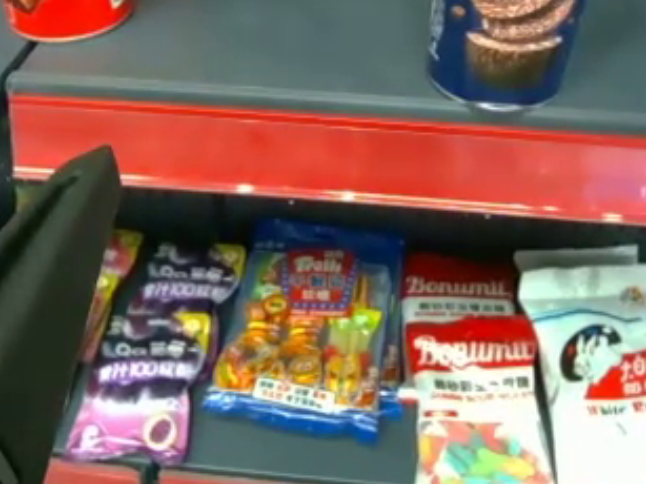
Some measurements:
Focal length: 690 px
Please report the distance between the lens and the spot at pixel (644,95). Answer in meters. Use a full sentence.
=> The estimated depth of the spot at pixel (644,95) from the camera is 0.315 m.
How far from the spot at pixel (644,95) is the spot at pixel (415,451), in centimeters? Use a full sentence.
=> The spot at pixel (415,451) and the spot at pixel (644,95) sit about 40.8 cm from each other.
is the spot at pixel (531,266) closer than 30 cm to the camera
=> No.
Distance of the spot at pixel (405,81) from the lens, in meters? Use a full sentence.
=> The estimated depth of the spot at pixel (405,81) from the camera is 0.324 m.
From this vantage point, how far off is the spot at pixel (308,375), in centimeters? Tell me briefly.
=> The depth of the spot at pixel (308,375) is 64.6 cm.
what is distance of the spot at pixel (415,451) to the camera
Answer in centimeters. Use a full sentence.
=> In camera coordinates, the spot at pixel (415,451) has a depth of 62.7 cm.
